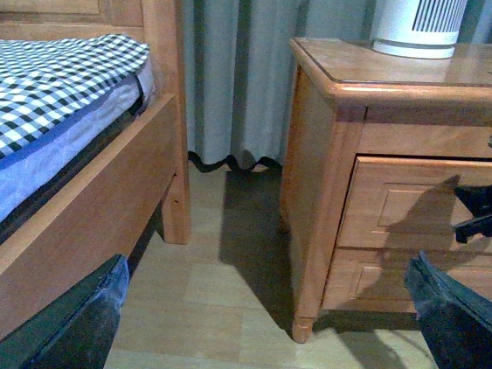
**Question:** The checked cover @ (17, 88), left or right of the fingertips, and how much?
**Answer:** Probably 22.2 centimeters to the left.

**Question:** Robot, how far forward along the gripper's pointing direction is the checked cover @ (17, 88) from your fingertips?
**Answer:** Close to 27.2 centimeters.

